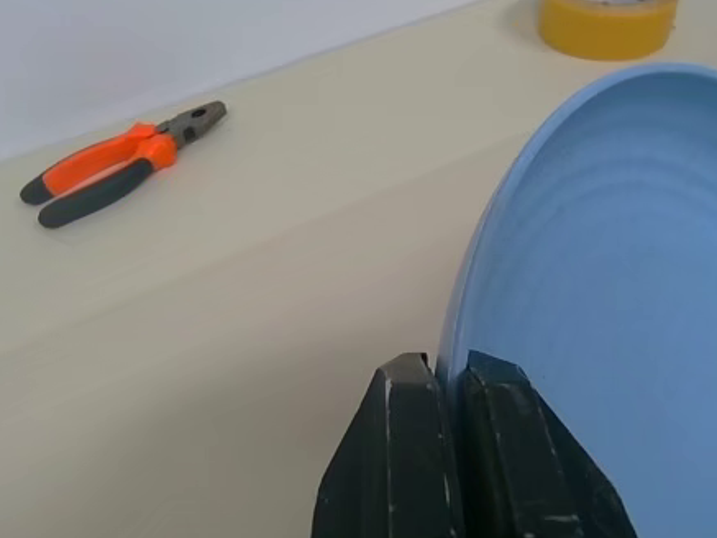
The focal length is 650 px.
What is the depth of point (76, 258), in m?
0.369
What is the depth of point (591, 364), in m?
0.137
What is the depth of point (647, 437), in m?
0.141
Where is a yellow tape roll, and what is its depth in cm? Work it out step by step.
Pixel: (611, 7)
Edges: (540, 4), (674, 13)
Apparent span = sqrt((674 - 540)**2 + (13 - 4)**2) = 134 px
Actual span ~ 9.7 cm
Distance = focal length * actual span / apparent span = 650 * 9.7 / 134 = 47.1 cm
